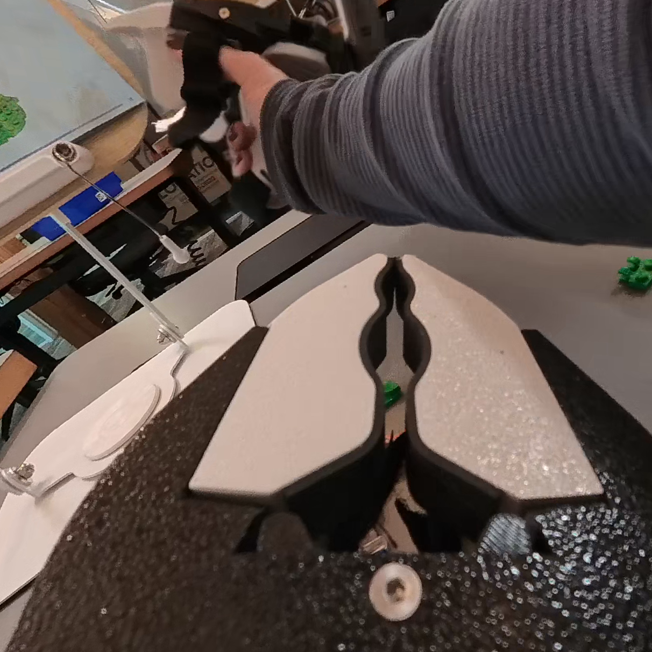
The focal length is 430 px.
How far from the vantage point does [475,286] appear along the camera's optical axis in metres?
0.242

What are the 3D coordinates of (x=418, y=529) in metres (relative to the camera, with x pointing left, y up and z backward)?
(-0.036, -0.073, -0.162)

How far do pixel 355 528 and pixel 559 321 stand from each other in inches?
4.89

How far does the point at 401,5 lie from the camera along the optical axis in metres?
1.344

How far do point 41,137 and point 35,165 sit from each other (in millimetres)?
28

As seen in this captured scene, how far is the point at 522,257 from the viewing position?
0.760 ft

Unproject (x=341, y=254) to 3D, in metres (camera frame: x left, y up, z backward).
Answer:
(-0.018, 0.064, -0.371)

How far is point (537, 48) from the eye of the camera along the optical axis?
0.100 metres

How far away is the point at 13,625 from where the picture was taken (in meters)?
0.270

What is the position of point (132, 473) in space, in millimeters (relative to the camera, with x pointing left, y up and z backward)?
(28, -22, -73)

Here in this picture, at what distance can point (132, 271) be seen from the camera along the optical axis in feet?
8.642

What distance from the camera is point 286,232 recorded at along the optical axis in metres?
0.490

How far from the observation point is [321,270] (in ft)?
1.211

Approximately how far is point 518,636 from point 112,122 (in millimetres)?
356

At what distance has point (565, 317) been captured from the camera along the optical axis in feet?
0.609
